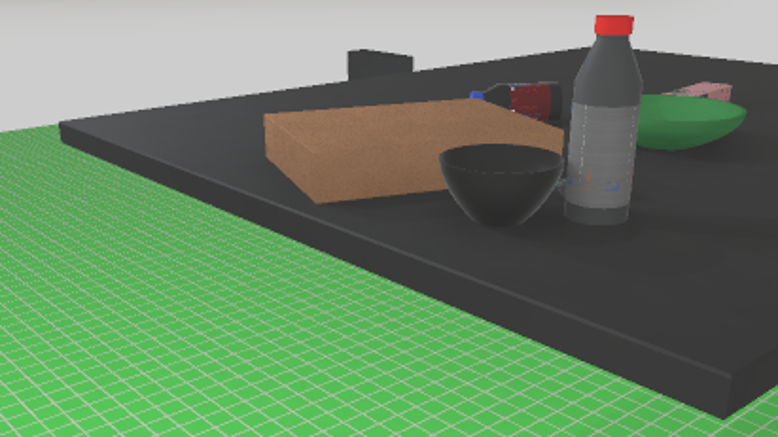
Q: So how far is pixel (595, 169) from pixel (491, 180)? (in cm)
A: 9.5
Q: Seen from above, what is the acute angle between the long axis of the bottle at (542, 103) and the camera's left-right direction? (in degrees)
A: 5
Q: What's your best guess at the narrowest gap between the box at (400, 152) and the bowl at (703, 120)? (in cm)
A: 10.6
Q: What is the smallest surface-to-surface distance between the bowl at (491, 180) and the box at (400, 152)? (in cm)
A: 4.5
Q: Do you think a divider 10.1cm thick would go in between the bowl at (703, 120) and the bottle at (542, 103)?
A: no
